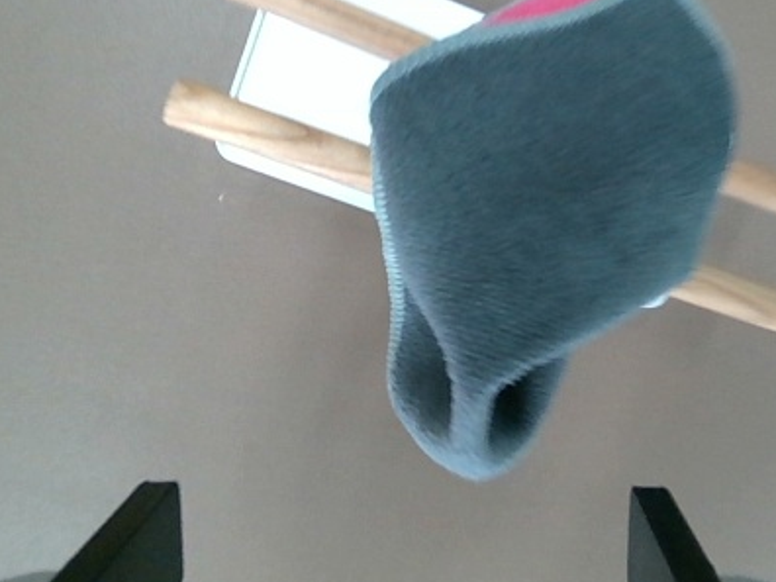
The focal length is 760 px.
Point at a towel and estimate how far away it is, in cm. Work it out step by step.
Pixel: (553, 149)
Opposite edges: (383, 236), (709, 212)
Size in the image = sqrt((709 - 383)^2 + (236 - 212)^2) = 327 px
Physical size ≈ 7.2 cm
Distance from the camera = focal length * physical size / size in the image = 760 * 7.2 / 327 = 16.7 cm
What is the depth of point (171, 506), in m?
0.145
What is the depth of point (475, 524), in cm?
41.8
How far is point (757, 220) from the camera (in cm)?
40.0
